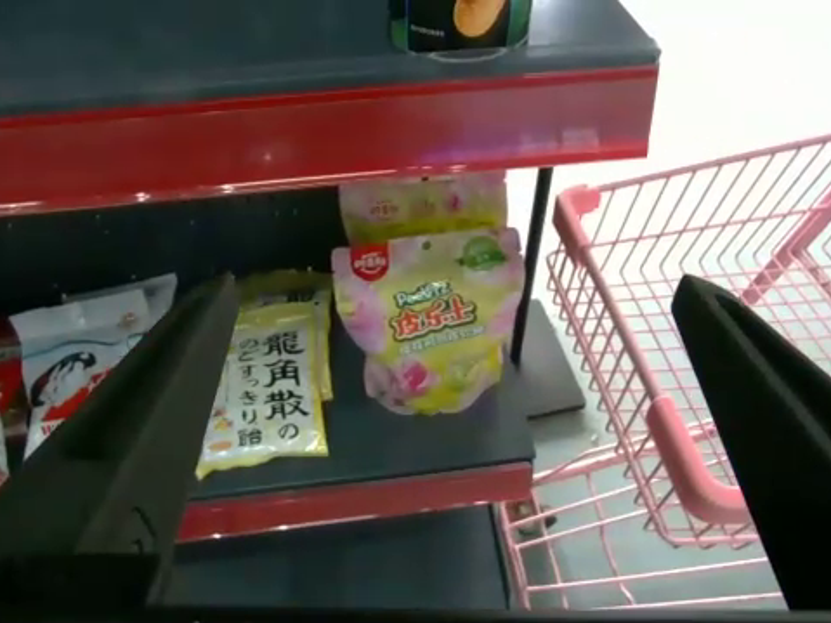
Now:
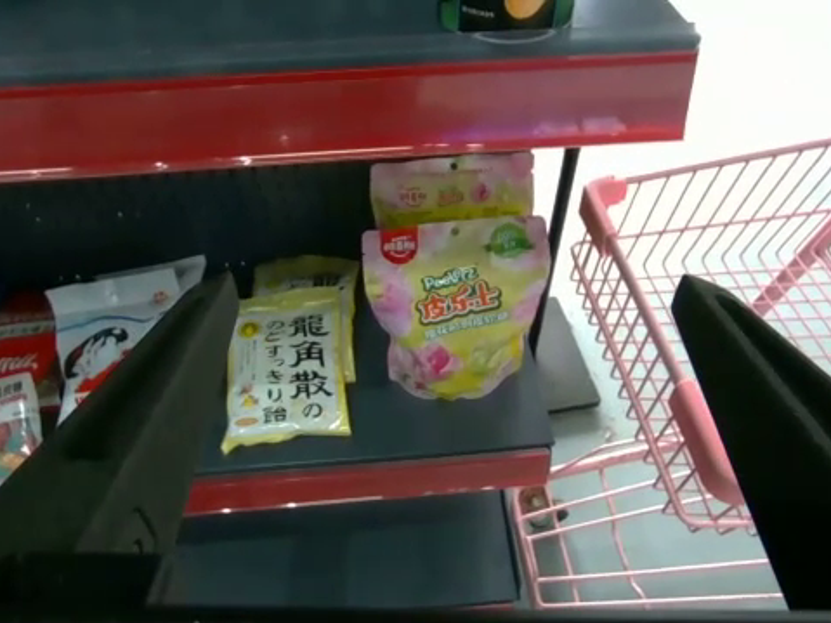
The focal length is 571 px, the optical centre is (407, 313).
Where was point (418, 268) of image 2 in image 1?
[391, 284]
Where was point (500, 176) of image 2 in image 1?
[472, 186]
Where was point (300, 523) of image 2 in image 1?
[285, 540]
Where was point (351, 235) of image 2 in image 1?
[324, 248]
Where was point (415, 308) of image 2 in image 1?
[389, 324]
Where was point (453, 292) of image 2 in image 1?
[427, 307]
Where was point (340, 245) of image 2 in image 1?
[315, 258]
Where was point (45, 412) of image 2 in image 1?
[12, 442]
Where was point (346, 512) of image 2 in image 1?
[331, 528]
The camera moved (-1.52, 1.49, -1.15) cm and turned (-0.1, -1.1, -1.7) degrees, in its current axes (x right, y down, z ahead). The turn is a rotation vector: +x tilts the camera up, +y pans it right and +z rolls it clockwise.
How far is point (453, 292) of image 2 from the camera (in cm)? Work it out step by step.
In image 1: (427, 307)
Lens distortion: small
With the camera's turn undone = (427, 307) rotated by (0.1, 1.1, 1.7) degrees = (438, 307)
Parallax in x = 438 - 453 = -15 px
Pixels from centre = 438 - 407 = 31 px
Depth = (focal length * move right - pixels from centre * move ahead) / parallax = (571 * (-1.52) - 31 * (-1.15)) / (-15) = (-867.92 - (-35.65)) / (-15) = -832.27 / (-15) = 55.5 cm
